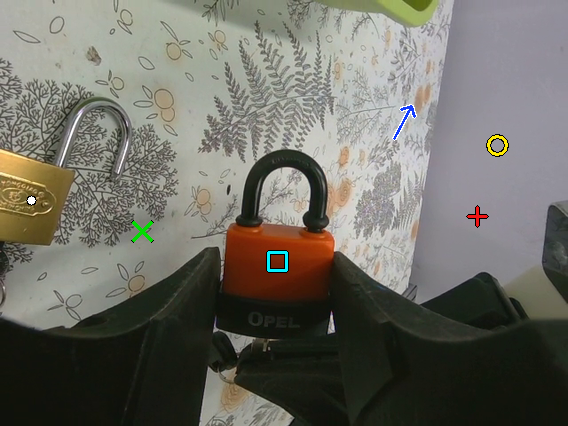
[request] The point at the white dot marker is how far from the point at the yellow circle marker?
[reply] 65.8 cm
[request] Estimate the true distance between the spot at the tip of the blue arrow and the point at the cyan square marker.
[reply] 43.1 cm
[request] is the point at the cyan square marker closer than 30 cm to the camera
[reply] yes
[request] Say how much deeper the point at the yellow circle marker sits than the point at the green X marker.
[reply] 40.2 cm
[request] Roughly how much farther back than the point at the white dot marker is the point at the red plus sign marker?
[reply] 49.8 cm
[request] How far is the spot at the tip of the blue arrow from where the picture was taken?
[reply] 48.0 cm
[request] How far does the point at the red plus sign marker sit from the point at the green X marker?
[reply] 61.9 cm
